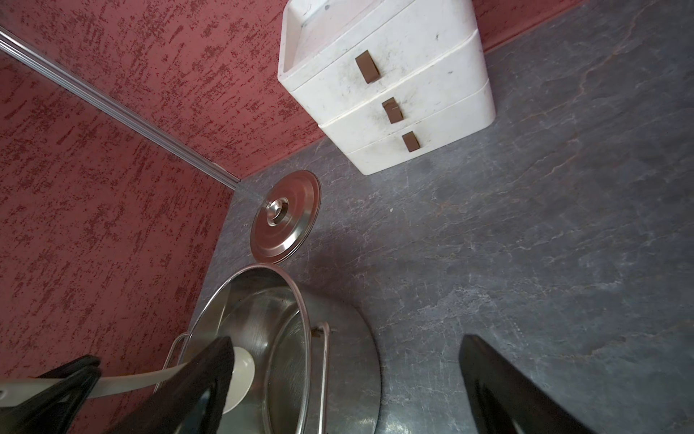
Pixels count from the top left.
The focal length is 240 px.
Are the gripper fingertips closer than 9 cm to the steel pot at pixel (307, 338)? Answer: No
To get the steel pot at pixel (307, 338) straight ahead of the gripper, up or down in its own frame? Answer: Down
